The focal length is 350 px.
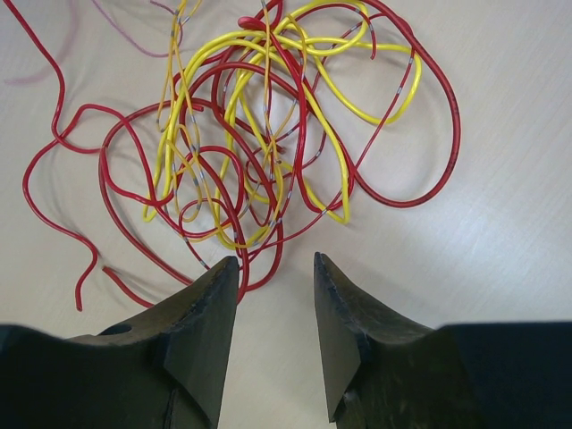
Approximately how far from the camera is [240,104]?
20.0 centimetres

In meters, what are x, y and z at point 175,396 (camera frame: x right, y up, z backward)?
(-0.021, -0.034, -0.066)

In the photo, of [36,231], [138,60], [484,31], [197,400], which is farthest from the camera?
[36,231]

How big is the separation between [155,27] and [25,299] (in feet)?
0.66

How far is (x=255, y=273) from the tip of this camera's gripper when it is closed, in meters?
0.06

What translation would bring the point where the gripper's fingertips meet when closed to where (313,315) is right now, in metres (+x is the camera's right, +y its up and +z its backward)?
(0.020, -0.037, -0.053)

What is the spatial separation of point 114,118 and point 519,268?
0.25 meters

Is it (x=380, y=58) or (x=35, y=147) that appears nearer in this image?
(x=380, y=58)

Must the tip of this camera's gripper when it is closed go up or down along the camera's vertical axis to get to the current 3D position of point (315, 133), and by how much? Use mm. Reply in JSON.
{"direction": "up", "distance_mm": 65}

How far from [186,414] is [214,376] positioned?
0.085ft

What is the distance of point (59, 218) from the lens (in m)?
0.23

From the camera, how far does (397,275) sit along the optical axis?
192mm

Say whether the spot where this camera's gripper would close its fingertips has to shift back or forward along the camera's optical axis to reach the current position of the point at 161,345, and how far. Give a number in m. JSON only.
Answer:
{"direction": "back", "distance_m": 0.089}

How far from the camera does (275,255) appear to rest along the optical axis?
19.4 centimetres

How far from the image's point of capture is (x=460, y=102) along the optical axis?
0.18m

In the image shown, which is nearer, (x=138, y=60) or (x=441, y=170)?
(x=441, y=170)

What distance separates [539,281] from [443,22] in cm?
14.1

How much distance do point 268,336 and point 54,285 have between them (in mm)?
151

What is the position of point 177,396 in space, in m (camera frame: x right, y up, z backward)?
(-0.021, -0.035, -0.067)

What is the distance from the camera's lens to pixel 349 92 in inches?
7.46

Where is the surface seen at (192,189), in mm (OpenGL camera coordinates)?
(-57, 16, -211)

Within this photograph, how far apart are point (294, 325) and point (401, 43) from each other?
0.541 ft

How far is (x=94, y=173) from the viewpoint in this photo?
223mm

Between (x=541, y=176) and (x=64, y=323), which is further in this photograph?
(x=64, y=323)

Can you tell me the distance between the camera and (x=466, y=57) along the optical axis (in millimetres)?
177

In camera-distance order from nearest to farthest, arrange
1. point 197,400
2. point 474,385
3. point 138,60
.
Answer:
point 474,385 → point 197,400 → point 138,60

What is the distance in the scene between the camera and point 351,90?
0.19m
